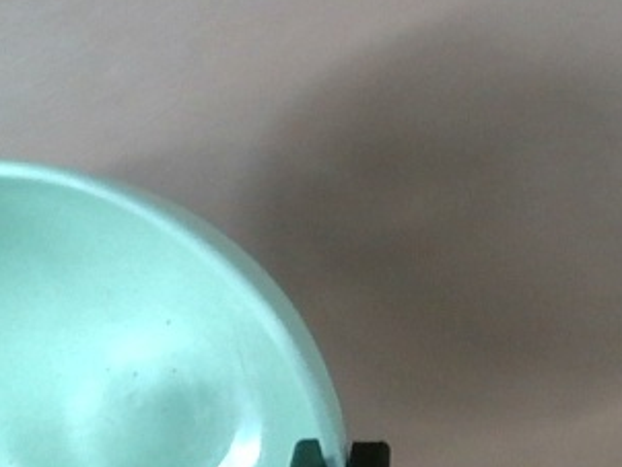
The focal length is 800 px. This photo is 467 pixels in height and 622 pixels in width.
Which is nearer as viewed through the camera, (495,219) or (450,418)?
(495,219)

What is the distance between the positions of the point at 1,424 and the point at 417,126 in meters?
0.138

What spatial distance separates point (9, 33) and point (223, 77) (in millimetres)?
73

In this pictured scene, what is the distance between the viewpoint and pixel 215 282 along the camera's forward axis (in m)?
0.187

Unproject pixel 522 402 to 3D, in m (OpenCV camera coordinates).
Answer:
(0.069, 0.055, 0.258)

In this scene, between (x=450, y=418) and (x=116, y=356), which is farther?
(x=450, y=418)

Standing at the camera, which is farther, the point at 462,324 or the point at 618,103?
the point at 462,324

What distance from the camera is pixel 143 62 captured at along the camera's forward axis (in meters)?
0.258

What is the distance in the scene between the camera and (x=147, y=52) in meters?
0.256

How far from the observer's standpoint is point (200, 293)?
0.629 feet

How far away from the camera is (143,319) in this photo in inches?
7.98

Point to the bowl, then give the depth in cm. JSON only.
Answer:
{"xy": [1, 391], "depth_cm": 20.4}

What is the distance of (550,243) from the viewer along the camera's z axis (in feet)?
0.788

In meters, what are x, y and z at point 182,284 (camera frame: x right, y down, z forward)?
(-0.030, 0.012, 0.192)

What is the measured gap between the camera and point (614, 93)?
22.2 centimetres

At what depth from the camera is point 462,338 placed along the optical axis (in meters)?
0.256

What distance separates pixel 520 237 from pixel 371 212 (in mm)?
47

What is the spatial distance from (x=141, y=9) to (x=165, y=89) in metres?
0.026
